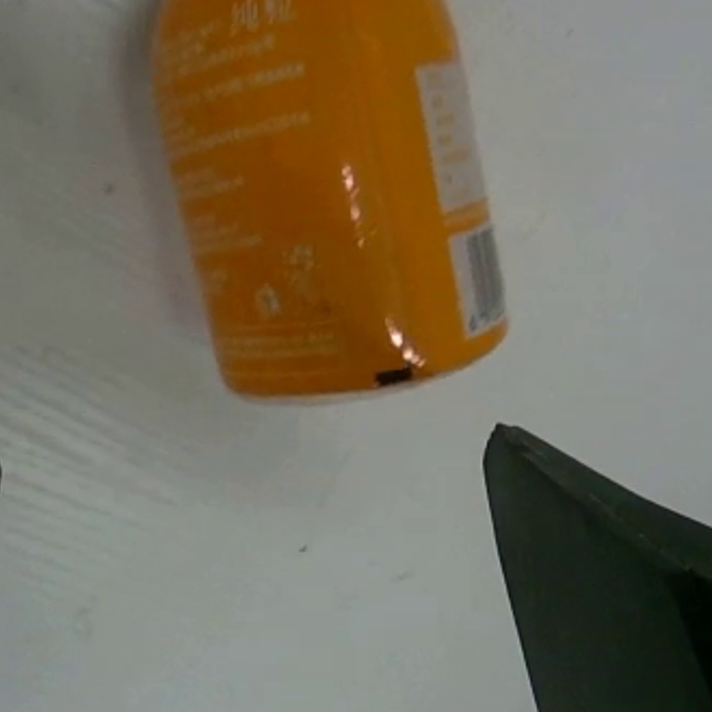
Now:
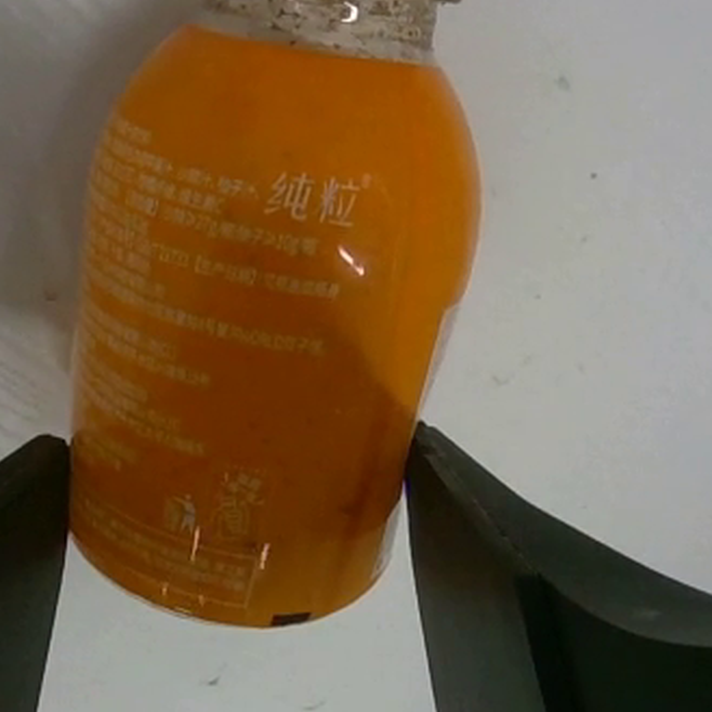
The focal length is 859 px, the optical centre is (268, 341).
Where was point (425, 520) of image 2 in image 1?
on the gripper
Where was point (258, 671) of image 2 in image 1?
[349, 542]
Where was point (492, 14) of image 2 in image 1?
out of view
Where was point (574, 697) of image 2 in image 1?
on the gripper
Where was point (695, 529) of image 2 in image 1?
out of view
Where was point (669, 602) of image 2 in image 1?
on the gripper
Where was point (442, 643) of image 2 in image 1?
on the gripper
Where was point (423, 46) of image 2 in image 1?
out of view
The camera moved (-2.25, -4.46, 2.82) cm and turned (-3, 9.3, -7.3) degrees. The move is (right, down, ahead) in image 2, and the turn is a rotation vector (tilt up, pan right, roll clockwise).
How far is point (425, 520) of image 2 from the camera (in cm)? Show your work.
In image 1: it moves with the camera, so can't triangulate
Estimated depth ≈ 12.9 cm
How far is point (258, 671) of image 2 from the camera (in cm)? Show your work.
In image 1: (349, 542)
Lens distortion: small
With the camera's turn undone = (349, 542) rotated by (3, -9.3, 7.3) degrees = (186, 495)
Parallax in y = 495 - 671 = -176 px
Pixels from centre = 495 - 341 = 154 px
Depth = (focal length × move down - pixels from centre × move ahead) / parallax = (859 × (-4.46) - 154 × 2.82) / (-176) = (-3831.14 - 434.28) / (-176) = -4265.42 / (-176) = 24.2 cm
